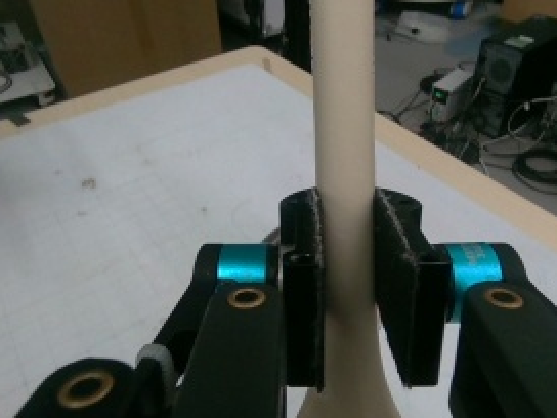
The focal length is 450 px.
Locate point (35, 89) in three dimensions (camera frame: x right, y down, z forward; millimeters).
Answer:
(-1025, -508, 1932)

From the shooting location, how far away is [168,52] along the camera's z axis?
6.573ft

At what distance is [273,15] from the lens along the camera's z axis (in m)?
1.824

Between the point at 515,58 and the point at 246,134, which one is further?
the point at 515,58

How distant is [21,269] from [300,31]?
129.5 cm

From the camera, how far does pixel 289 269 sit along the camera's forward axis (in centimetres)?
7.5

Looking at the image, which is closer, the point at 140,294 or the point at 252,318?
the point at 252,318

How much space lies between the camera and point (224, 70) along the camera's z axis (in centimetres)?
76.6

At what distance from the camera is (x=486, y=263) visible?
7.3 centimetres

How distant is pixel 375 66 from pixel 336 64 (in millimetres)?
2337

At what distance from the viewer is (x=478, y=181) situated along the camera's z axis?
0.519 meters

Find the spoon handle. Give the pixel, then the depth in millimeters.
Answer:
(345,119), 90 millimeters

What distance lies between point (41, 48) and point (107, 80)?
0.481 metres

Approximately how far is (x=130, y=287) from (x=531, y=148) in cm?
163.3

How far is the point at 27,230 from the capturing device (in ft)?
1.605

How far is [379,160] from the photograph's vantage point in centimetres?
55.2

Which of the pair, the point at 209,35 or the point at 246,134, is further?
the point at 209,35

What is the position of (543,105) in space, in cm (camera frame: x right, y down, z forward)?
(98.6, -38.5, 159.9)
